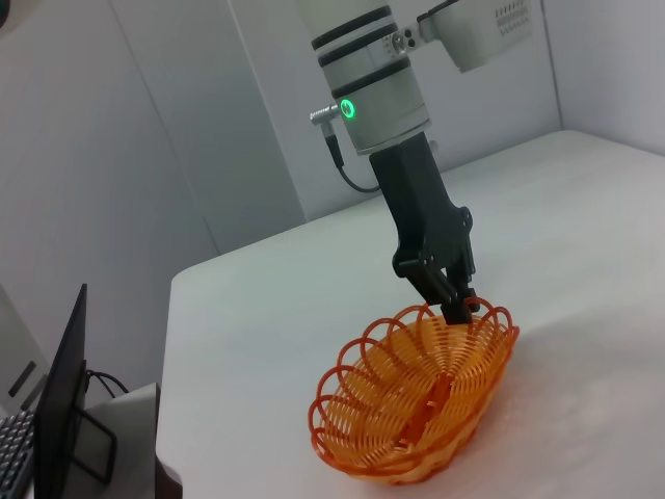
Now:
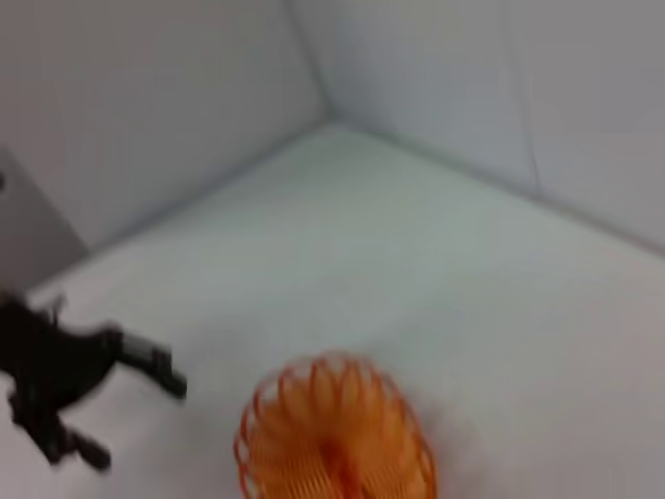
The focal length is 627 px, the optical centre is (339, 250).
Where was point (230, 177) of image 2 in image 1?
[446, 172]
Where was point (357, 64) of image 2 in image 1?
[603, 63]
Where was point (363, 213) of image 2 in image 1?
[587, 199]
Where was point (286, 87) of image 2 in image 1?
[519, 92]
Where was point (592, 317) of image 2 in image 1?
out of view
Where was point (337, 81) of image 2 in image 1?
[574, 87]
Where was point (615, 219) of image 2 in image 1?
out of view
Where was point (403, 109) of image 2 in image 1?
[648, 107]
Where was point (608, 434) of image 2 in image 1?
out of view
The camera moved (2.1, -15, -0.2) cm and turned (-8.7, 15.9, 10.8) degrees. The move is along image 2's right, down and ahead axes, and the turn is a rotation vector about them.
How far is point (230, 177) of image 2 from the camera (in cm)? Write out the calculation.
Match in image 1: (446, 172)
Lens distortion: small
Without the rotation = (446, 172) rotated by (8.7, -15.9, -10.8) degrees = (246, 71)
Shift in y = 71 - 177 = -106 px
Pixels from centre = 71 - 250 = -179 px
Depth = (focal length * move down - pixels from centre * move ahead) / shift = (627 * (-15) - (-179) * (-0.2)) / (-106) = (-9405 - 35.8) / (-106) = -9440.8 / (-106) = 89.1 cm
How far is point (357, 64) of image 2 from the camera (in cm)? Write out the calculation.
Match in image 1: (603, 63)
Lens distortion: small
Without the rotation = (603, 63) rotated by (8.7, -15.9, -10.8) degrees = (379, -60)
Shift in y = -60 - 64 = -124 px
Pixels from centre = -60 - 250 = -310 px
Depth = (focal length * move down - pixels from centre * move ahead) / shift = (627 * (-15) - (-310) * (-0.2)) / (-124) = (-9405 - 62) / (-124) = -9467 / (-124) = 76.3 cm
